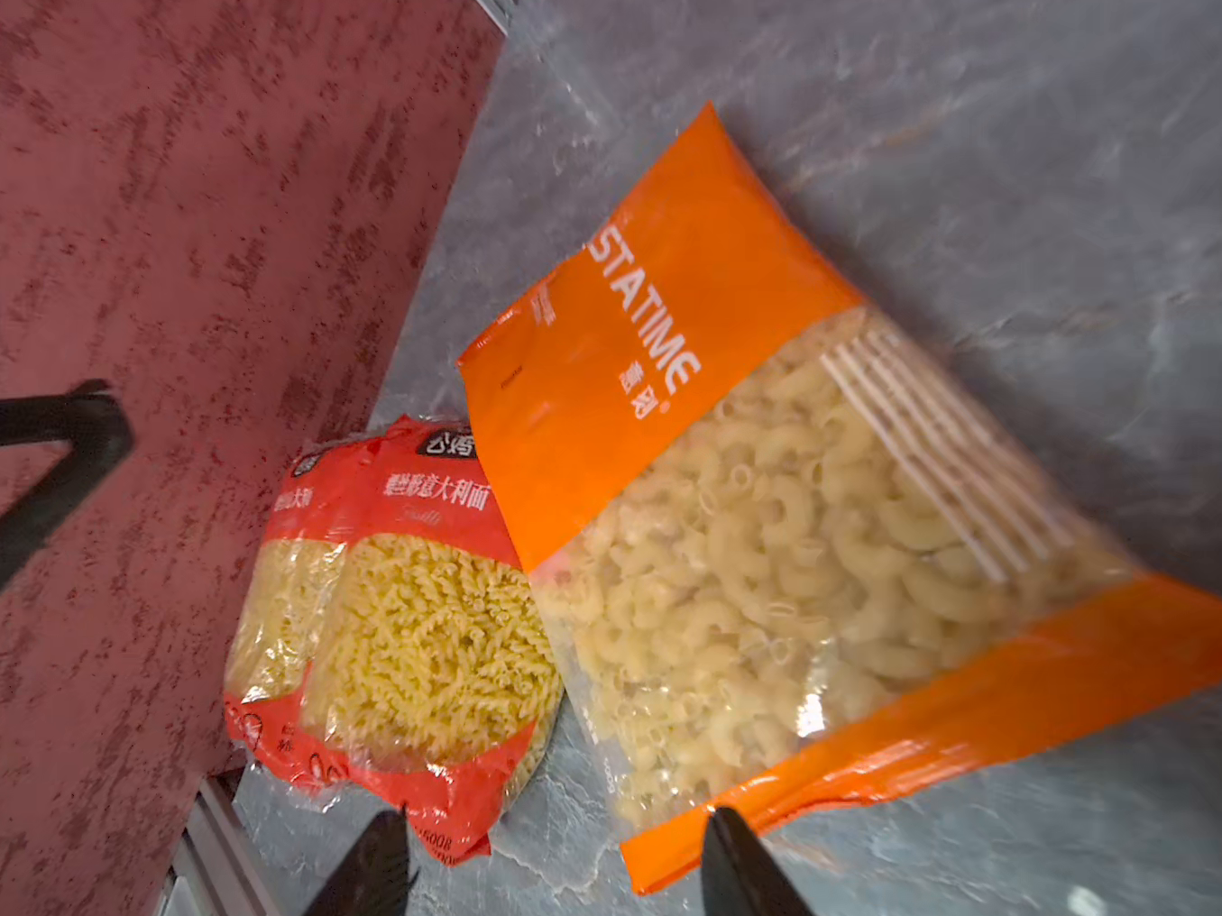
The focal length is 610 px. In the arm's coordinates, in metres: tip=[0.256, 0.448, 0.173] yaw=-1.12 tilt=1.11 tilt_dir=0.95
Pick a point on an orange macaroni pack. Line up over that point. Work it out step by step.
Orange macaroni pack: pixel (768, 535)
Where the gripper would land: (871, 824)
Gap right in the picture: about -0.002 m
Gap up in the picture: about 0.083 m
Picture right, in the arm's axes = (cos(yaw), sin(yaw)) = (cos(-1.12), sin(-1.12)) = (0.436, -0.900)
Picture up, in the arm's axes = (-sin(yaw), cos(yaw)) = (0.900, 0.436)
Move = gap right * picture right + gap up * picture up = -0.002 * (0.436, -0.900) + 0.083 * (0.900, 0.436) = (0.074, 0.038) m
Goal = tip + move = (0.256, 0.448) + (0.074, 0.038) = (0.330, 0.486) m
Distance to move = sqrt(0.074^2 + 0.038^2) = 0.083 m
Already lined up (within 0.02 m)? 0.083 >= 0.02, so no
